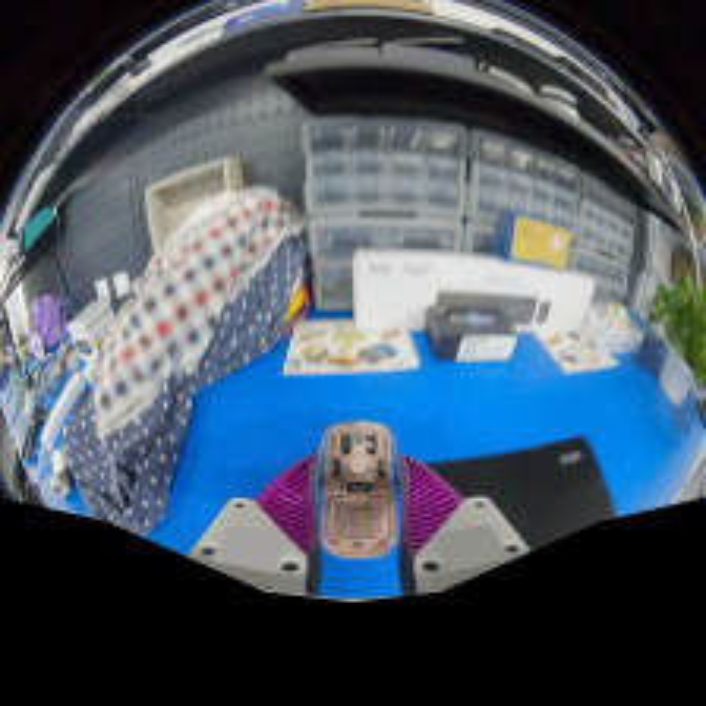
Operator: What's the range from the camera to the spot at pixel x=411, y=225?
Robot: about 0.455 metres
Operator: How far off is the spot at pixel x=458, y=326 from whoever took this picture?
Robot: about 0.421 metres
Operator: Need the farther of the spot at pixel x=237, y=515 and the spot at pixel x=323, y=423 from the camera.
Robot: the spot at pixel x=323, y=423
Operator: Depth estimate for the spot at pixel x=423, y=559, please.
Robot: about 0.064 metres
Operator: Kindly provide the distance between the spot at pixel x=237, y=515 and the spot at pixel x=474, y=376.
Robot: about 0.392 metres
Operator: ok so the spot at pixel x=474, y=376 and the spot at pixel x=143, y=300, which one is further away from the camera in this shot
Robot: the spot at pixel x=474, y=376
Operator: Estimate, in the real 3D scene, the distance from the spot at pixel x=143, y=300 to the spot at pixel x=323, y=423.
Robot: about 0.309 metres
